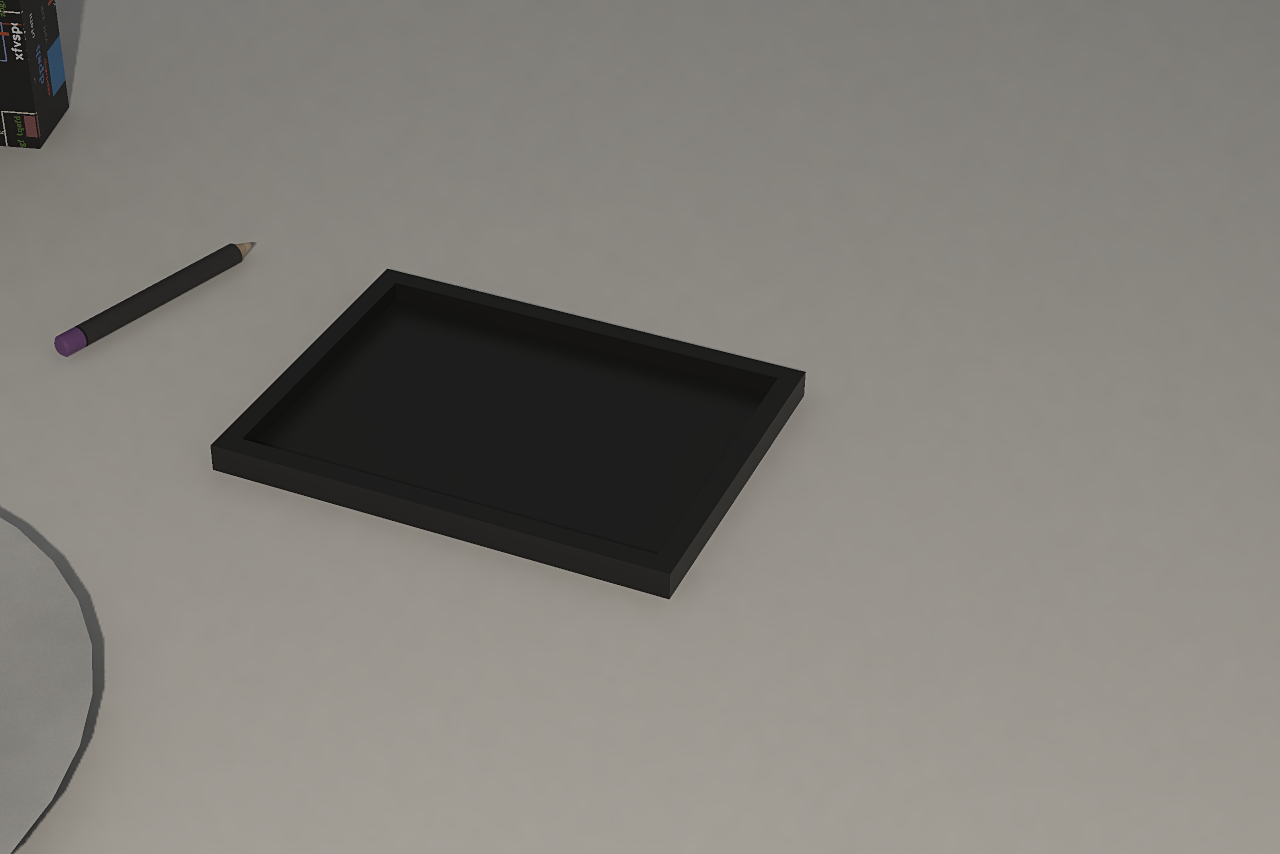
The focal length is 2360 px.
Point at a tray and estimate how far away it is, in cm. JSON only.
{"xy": [517, 429], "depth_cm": 81.3}
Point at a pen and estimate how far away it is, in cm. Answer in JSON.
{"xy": [150, 298], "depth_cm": 87.0}
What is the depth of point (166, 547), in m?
0.76
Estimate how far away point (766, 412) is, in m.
0.81
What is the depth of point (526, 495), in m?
0.78
